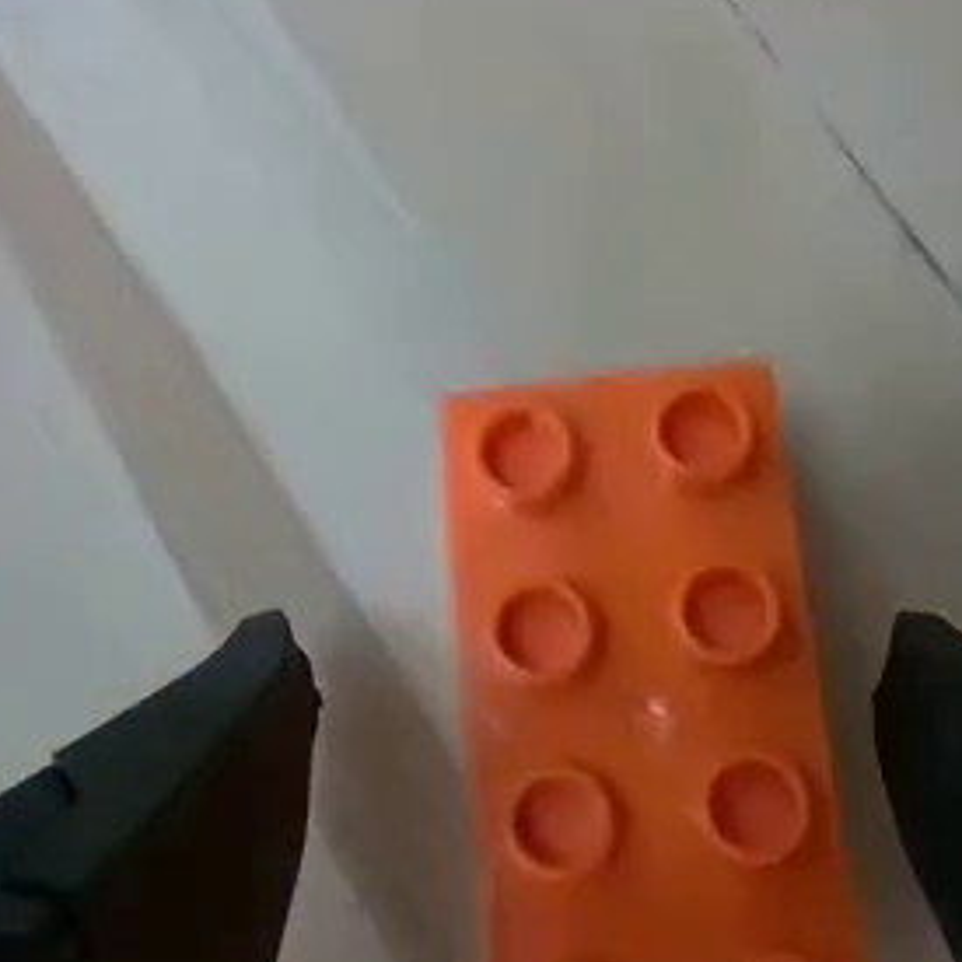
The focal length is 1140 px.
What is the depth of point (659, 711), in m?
0.09
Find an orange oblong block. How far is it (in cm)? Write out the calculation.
Position in the image: (673, 939)
Endpoints: (468, 758), (824, 728)
Apparent span = √((824 - 468)² + (758 - 728)²) = 357 px
Physical span ≈ 2.9 cm
Distance = focal length × physical span / apparent span = 1140 × 2.9 / 357 = 9.3 cm
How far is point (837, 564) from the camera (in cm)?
12.2
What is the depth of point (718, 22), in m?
0.14
